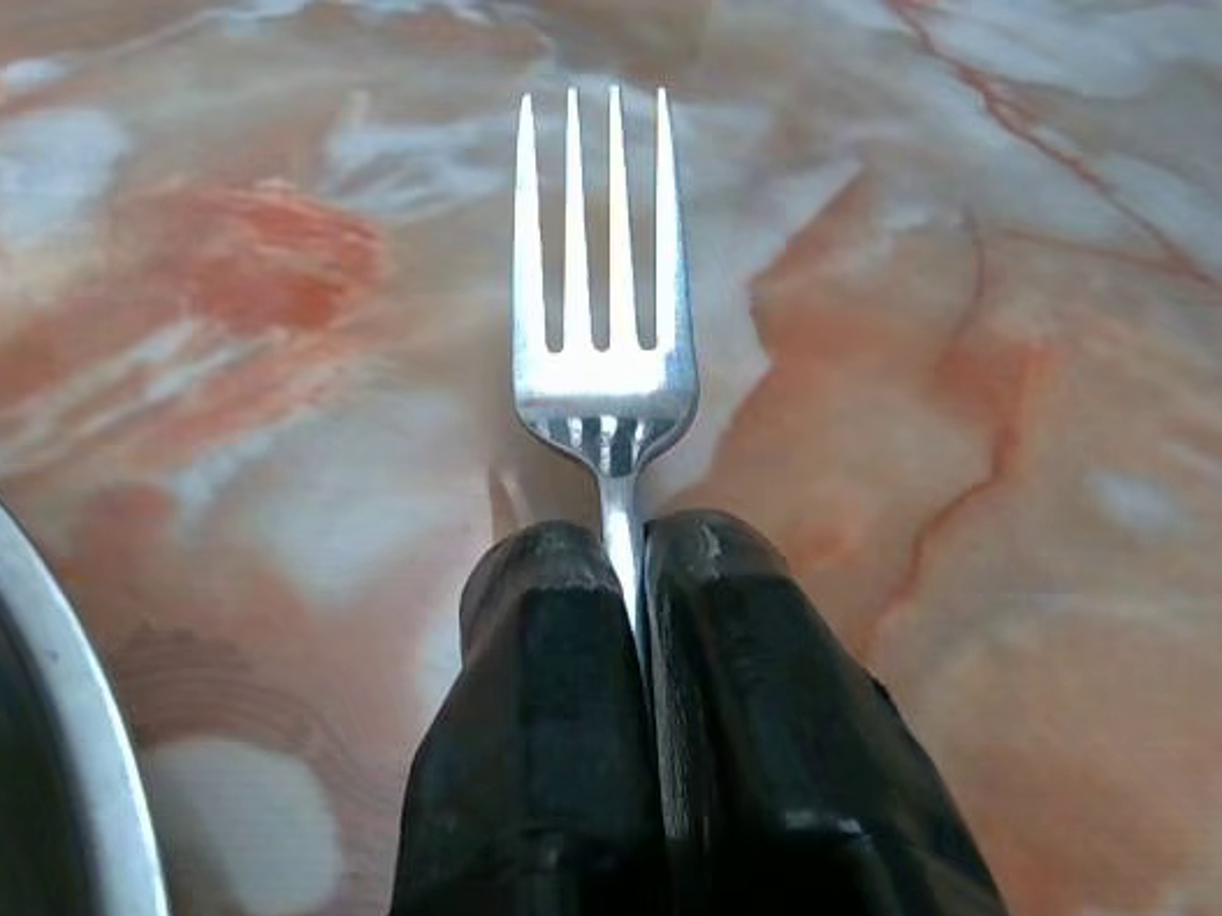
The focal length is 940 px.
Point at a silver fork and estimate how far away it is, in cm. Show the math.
Position in the image: (615, 404)
Opposite edges: (513, 369), (694, 369)
Size in the image = 694 − 513 = 181 px
Physical size ≈ 2.5 cm
Distance = focal length × physical size / size in the image = 940 × 2.5 / 181 = 13.0 cm
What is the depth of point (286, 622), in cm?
12.0
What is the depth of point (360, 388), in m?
0.146
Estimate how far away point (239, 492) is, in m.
0.132
